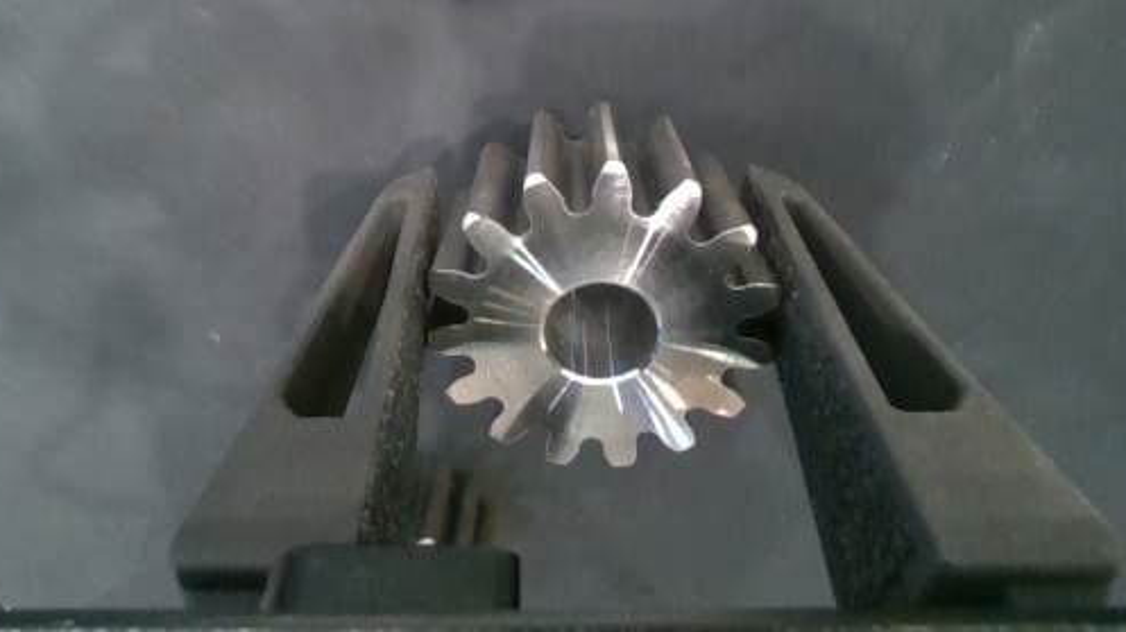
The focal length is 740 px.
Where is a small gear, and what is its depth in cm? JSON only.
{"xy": [603, 270], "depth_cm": 10.1}
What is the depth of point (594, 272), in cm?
10.1
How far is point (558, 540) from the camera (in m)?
0.182
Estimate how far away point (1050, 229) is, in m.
0.142
